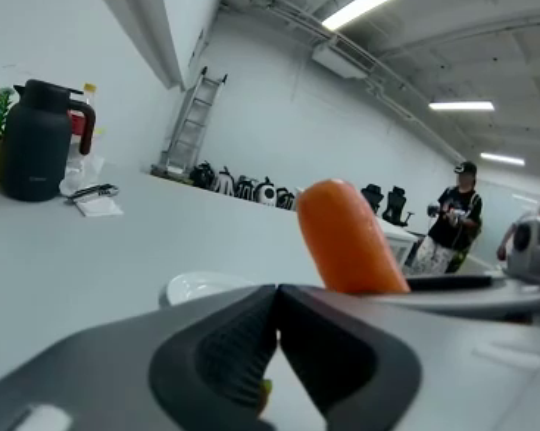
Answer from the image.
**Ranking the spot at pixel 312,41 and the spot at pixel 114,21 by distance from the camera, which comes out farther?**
the spot at pixel 312,41

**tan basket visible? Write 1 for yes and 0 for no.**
0

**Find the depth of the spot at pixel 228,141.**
approx. 3314 mm

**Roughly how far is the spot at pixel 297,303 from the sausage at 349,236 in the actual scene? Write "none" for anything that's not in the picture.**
approx. 45 mm

